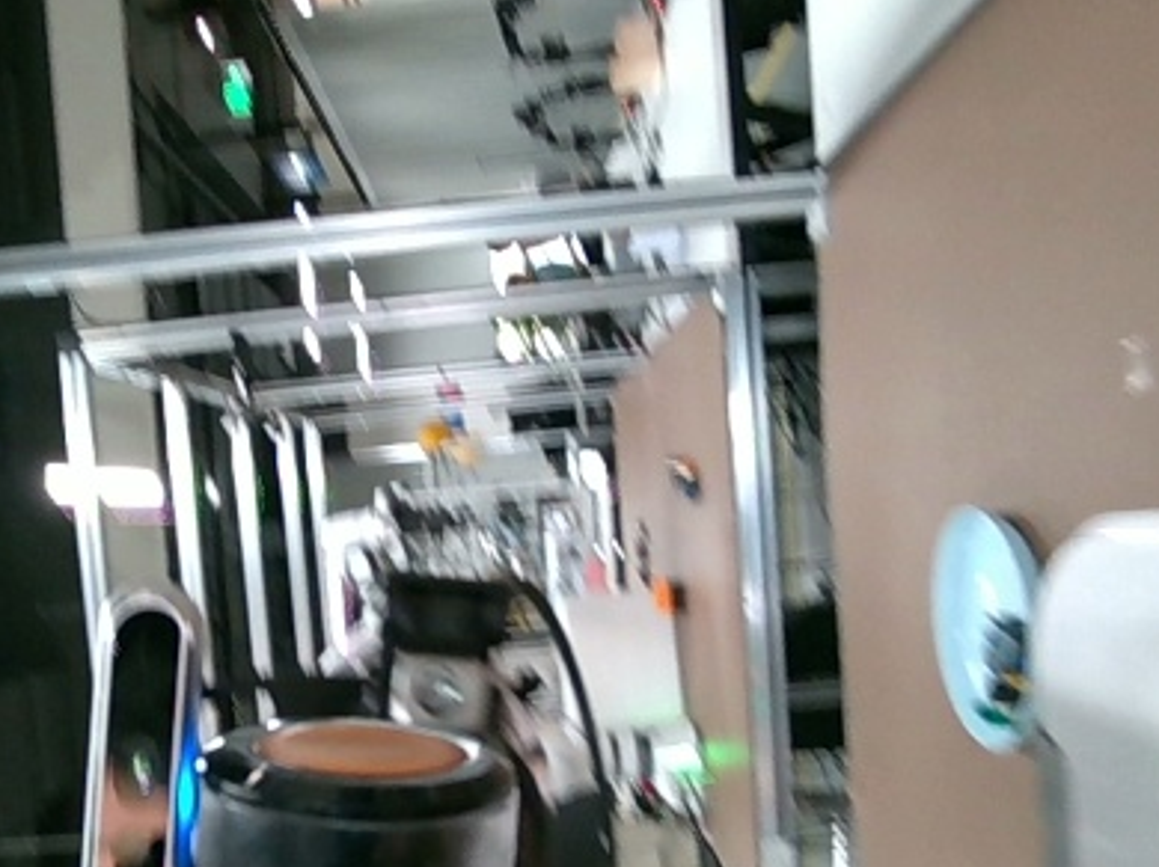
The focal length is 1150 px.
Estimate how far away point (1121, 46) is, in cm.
64.4
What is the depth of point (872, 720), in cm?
125.3
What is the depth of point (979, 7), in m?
0.829
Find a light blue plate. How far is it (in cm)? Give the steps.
Position in the image: (985, 583)
Edges: (979, 740), (987, 514)
Size in pixels = √((987 - 979)² + (740 - 514)²) = 226 px
Actual size ≈ 17.6 cm
Depth = focal length × actual size / size in pixels = 1150 × 17.6 / 226 = 89.6 cm
